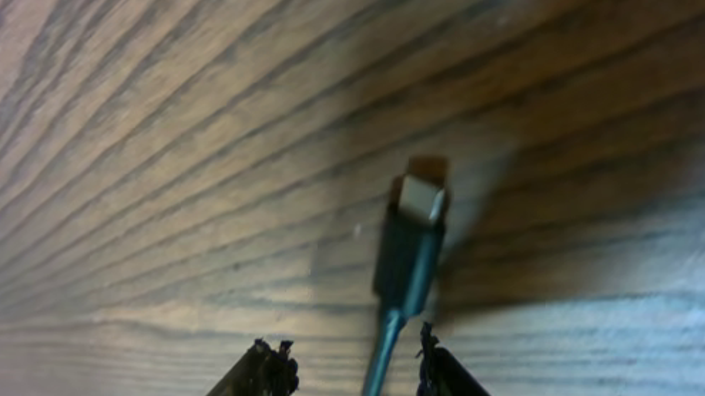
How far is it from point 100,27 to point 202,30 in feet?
0.094

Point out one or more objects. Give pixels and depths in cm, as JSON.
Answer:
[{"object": "table", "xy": [80, 117], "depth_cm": 12.0}, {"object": "charger", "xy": [405, 258], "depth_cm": 9.3}]

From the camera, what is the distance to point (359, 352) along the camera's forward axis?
0.121 m

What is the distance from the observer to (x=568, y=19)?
0.209 feet

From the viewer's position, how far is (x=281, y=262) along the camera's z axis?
0.380 feet

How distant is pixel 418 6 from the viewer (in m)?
0.071

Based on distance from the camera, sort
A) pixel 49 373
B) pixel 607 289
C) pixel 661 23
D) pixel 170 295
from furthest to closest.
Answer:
pixel 49 373 → pixel 170 295 → pixel 607 289 → pixel 661 23

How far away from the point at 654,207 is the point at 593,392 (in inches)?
1.83

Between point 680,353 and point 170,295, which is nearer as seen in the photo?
point 680,353

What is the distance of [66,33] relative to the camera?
107mm

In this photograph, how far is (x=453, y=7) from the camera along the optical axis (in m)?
0.069

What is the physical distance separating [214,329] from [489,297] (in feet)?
0.299

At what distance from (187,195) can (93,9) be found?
46 mm

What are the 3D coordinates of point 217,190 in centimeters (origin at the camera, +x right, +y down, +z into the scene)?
(-3.3, -0.2, 11.2)

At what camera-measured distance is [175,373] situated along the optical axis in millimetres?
175

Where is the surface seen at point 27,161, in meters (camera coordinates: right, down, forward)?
(-0.100, -0.011, 0.142)

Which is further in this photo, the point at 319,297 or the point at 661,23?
the point at 319,297

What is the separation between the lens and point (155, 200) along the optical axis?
12.5cm
